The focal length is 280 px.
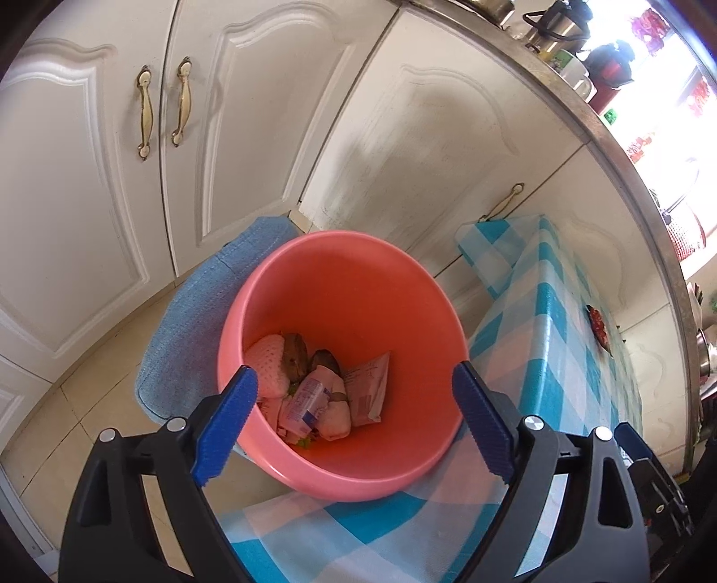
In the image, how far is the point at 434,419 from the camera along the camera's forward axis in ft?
0.76

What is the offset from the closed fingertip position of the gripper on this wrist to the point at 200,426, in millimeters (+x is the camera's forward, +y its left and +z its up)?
(-62, 47, -6)

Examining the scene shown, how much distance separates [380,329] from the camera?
13.22 inches

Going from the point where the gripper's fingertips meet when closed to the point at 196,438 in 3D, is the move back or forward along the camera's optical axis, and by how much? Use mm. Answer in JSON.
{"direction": "back", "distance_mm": 67}

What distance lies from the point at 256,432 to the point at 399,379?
0.21 meters

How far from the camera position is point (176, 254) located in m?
0.48

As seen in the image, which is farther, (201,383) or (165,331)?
(201,383)

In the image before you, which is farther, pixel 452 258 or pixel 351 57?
pixel 452 258

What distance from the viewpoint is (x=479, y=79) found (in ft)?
1.10

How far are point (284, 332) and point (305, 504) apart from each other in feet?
0.82

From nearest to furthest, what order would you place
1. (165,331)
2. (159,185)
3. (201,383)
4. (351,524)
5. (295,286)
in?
(351,524), (165,331), (201,383), (295,286), (159,185)

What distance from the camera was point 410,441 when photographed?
0.23 meters

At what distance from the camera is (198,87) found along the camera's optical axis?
0.759 ft

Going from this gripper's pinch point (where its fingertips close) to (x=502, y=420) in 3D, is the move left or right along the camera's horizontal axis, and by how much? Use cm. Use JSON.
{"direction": "right", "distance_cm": 4.7}

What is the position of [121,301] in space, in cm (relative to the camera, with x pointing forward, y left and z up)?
(39.9, 45.9, -1.5)

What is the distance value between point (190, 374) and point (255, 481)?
15.89 inches

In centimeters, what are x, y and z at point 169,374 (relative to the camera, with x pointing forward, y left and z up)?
(17.1, 14.2, -6.2)

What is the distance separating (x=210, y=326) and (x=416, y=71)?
54.0 cm

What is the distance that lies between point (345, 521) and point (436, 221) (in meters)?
0.56

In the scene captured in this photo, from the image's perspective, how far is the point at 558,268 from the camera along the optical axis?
29.0 cm

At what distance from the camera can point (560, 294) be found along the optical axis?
24.9cm

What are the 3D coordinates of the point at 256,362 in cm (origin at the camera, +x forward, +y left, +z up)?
(32.8, 12.4, -8.8)

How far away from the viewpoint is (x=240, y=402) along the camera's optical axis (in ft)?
0.30

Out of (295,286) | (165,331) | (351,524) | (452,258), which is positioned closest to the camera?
(351,524)

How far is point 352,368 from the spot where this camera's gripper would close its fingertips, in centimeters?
26.9

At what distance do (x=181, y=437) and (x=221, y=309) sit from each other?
155mm

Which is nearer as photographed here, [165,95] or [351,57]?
[165,95]
